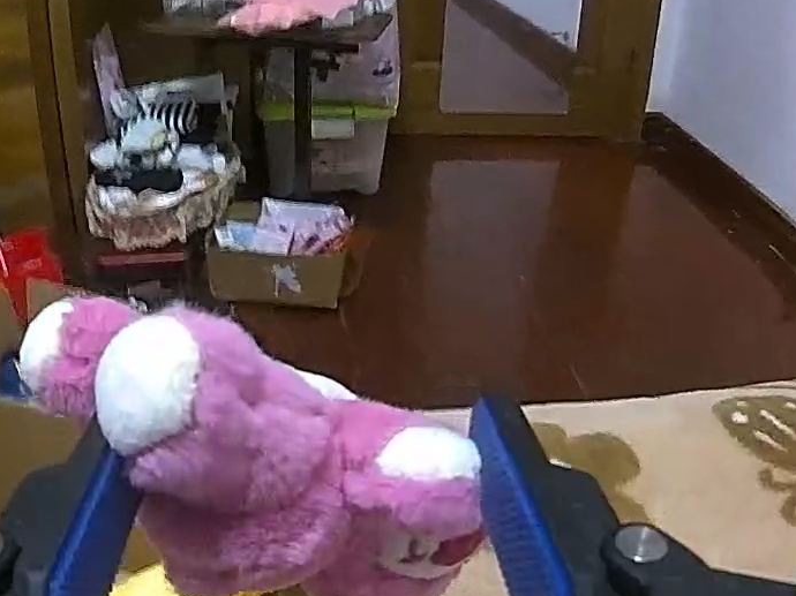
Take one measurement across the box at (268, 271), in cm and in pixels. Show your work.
Physical size ≈ 25.7 cm
Endpoints: (208, 271), (357, 271)
Apparent size = 357 − 208 = 149 px
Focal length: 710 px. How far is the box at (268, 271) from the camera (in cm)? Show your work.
Distance = focal length × physical size / apparent size = 710 × 25.7 / 149 = 122.5 cm
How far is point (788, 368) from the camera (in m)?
1.14
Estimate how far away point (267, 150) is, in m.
1.55
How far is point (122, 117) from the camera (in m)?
1.31
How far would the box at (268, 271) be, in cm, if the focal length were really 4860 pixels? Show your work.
Distance = focal length × physical size / apparent size = 4860 × 25.7 / 149 = 838.3 cm
